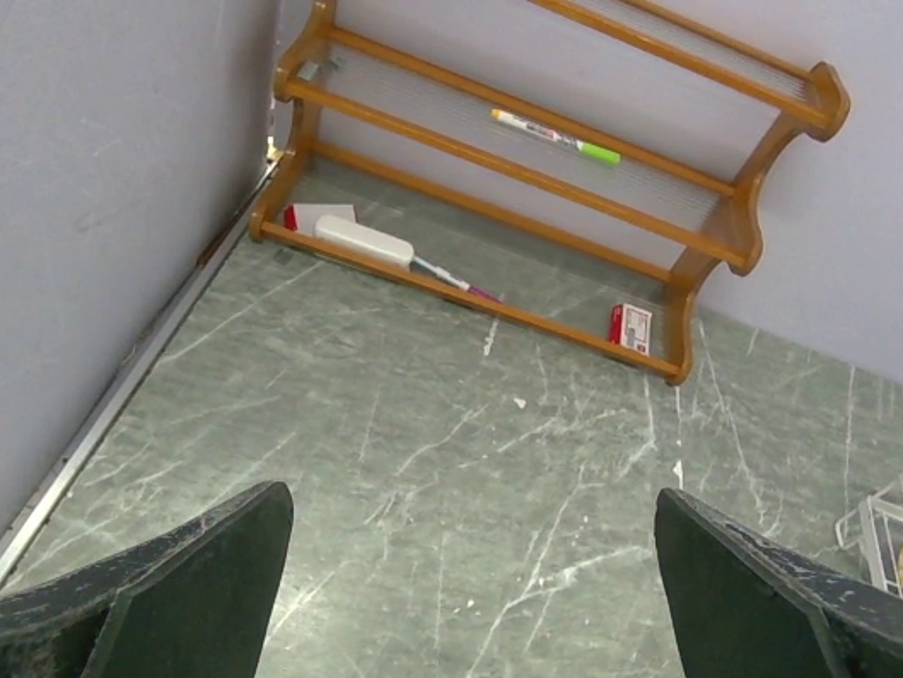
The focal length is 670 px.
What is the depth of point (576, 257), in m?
0.84
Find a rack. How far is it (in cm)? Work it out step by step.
Location: (335, 69)
Edge pixels: (281, 61), (758, 226)
Size in pixels = √((758 - 281)² + (226 - 61)²) = 505 px
Physical size ≈ 49.4 cm
Distance = focal length × physical size / size in pixels = 670 × 49.4 / 505 = 65.5 cm
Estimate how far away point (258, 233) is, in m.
0.68
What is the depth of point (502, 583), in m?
0.55
